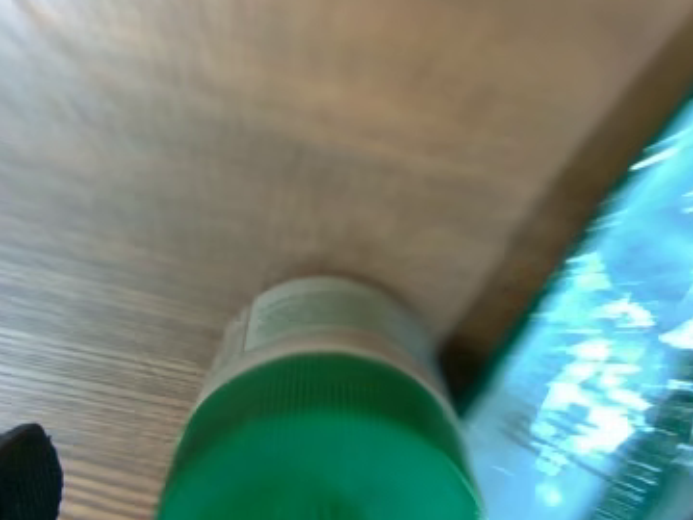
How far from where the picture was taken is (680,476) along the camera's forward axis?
0.682 ft

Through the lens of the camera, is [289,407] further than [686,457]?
No

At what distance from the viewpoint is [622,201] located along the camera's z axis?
185mm

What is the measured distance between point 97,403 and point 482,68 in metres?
0.162

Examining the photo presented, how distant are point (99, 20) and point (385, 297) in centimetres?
11.7

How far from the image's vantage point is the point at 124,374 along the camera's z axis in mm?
207

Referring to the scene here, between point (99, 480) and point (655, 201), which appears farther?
point (99, 480)

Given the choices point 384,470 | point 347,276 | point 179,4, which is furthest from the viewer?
point 347,276

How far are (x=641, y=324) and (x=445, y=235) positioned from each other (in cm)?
6.8

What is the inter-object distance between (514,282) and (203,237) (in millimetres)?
100

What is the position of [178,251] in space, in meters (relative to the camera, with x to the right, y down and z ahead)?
(-0.052, -0.003, 0.197)

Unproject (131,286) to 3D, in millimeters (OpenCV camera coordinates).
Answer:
(-67, 8, 199)

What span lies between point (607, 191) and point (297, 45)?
0.347 feet

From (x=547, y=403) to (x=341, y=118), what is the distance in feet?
0.366

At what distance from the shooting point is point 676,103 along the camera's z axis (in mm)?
186

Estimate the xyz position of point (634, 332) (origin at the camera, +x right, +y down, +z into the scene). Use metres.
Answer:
(0.091, 0.023, 0.194)

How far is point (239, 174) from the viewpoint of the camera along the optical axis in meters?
0.191

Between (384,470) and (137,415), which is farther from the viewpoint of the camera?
(137,415)

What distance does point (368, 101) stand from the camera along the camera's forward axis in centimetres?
18.5

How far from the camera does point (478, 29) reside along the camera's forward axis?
0.180 m

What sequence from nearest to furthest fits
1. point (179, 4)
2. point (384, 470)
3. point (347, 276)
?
point (384, 470) → point (179, 4) → point (347, 276)

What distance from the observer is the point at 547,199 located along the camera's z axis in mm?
194

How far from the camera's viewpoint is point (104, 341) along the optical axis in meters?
0.204
